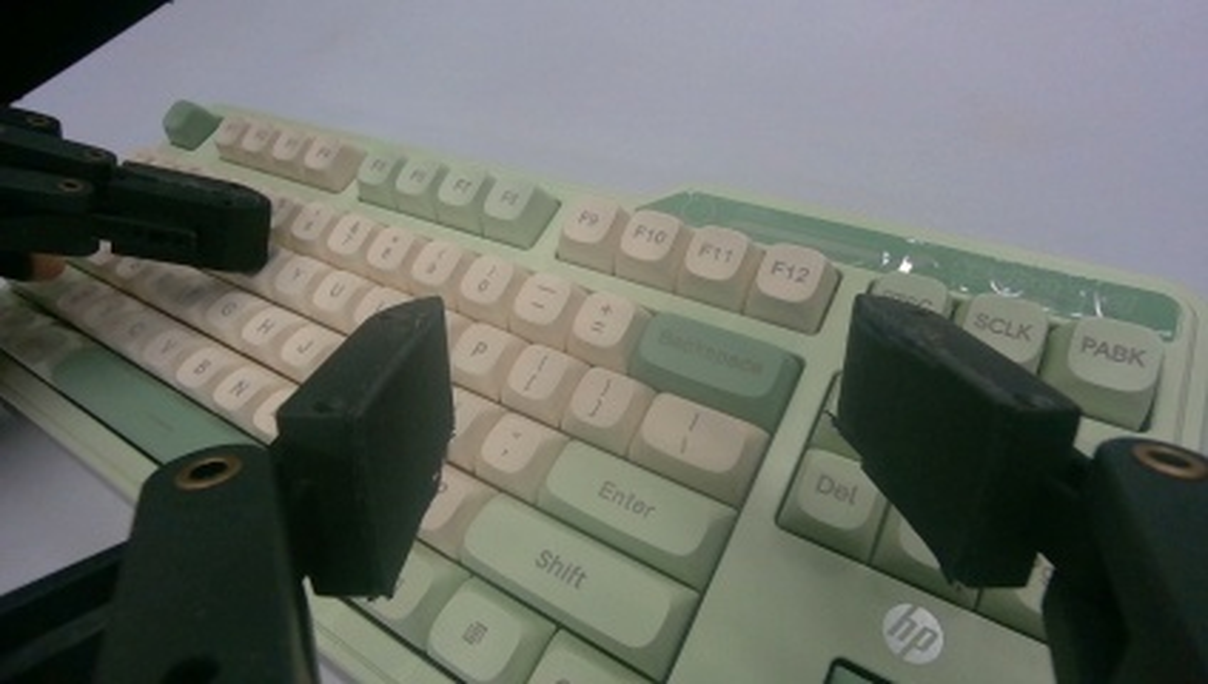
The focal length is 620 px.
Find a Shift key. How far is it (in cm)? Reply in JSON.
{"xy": [559, 571], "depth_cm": 12.4}
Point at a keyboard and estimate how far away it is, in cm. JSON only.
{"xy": [665, 540], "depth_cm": 12.3}
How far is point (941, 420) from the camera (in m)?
0.076
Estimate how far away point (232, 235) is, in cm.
18.4
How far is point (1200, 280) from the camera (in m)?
0.162
